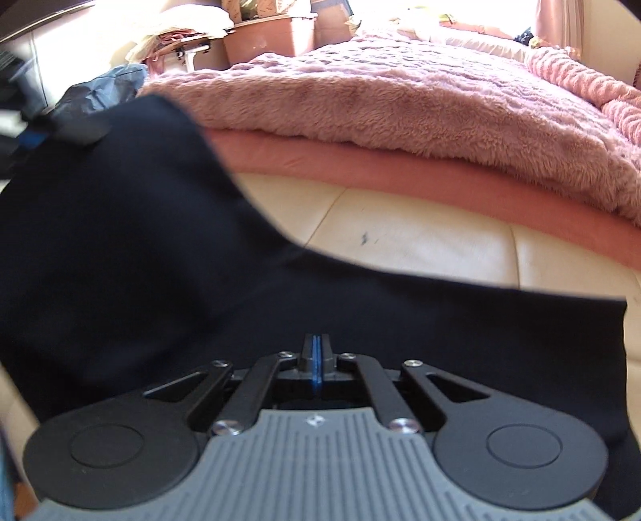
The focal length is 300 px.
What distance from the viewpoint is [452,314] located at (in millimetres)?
201

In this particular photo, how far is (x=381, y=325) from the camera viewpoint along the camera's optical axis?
0.665ft

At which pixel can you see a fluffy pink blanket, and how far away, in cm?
(400, 100), 33.5 cm

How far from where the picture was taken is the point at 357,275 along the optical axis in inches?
9.29

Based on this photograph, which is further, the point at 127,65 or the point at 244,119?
the point at 127,65

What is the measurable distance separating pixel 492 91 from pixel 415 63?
52.9cm

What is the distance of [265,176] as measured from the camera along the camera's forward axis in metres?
0.40

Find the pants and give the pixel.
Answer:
(160, 280)

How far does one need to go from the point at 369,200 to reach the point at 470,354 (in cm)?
20.6

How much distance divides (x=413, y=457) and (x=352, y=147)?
400 mm

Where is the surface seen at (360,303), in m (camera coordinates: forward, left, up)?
(0.217, -0.032, -0.025)

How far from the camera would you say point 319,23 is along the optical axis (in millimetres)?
1531

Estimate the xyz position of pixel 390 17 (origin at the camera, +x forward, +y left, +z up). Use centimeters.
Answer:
(148.7, -51.1, 175.9)

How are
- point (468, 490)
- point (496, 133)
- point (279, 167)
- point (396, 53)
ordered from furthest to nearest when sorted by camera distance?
point (396, 53) → point (279, 167) → point (496, 133) → point (468, 490)

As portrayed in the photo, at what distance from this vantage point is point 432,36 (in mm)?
1378

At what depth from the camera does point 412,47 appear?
3.707 ft

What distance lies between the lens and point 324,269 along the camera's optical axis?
0.24 meters

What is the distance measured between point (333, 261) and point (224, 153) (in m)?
0.31

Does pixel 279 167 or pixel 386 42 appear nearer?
pixel 279 167
